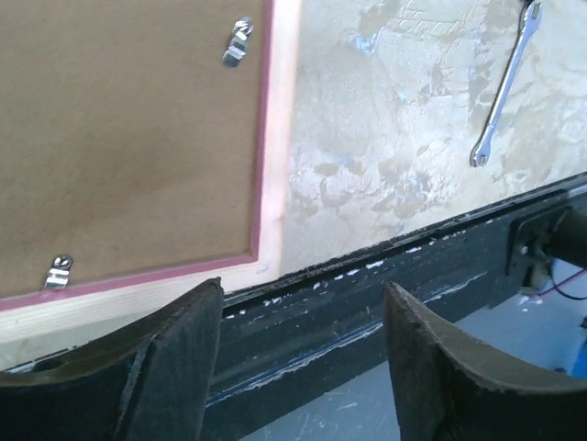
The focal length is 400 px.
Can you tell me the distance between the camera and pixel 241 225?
0.712ft

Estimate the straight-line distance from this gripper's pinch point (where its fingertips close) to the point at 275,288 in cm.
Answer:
12.2

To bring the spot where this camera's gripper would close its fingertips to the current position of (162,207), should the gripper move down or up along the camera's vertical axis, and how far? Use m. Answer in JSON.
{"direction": "up", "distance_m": 0.032}

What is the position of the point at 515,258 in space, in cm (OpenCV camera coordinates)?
(25.7, 4.4, 43.6)

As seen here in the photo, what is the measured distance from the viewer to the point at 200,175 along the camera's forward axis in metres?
0.20

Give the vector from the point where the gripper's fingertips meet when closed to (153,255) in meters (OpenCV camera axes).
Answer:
(-0.071, -0.008, 0.049)

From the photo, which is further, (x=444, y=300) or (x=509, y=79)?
(x=444, y=300)

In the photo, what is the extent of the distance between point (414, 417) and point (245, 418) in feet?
0.73

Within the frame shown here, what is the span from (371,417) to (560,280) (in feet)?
1.08

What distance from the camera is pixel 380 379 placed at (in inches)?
14.72

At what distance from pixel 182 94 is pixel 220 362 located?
17.1cm

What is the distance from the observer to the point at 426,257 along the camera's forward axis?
34.9 cm

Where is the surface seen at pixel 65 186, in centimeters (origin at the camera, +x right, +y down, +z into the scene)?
(-9.2, -1.4, 16.7)

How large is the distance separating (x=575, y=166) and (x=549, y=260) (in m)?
0.12

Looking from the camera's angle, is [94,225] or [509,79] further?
[509,79]

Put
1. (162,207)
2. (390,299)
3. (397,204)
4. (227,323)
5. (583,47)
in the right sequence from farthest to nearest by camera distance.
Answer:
(583,47)
(397,204)
(227,323)
(162,207)
(390,299)

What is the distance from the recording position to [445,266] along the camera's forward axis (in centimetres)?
37.0

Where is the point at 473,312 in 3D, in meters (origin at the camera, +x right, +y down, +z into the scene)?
(0.205, 0.105, 0.431)

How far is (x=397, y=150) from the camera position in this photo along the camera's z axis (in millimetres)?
276

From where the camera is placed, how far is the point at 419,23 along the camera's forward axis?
0.809 ft

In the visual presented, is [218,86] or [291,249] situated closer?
[218,86]

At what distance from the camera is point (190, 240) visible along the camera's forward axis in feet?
0.67

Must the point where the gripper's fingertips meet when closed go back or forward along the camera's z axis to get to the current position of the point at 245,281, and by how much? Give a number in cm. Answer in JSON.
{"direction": "forward", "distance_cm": 7.1}

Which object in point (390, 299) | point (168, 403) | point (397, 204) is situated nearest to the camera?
point (168, 403)

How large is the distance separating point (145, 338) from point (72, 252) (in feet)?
0.35

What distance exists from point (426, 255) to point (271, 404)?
0.594 ft

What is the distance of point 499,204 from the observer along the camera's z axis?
1.320 feet
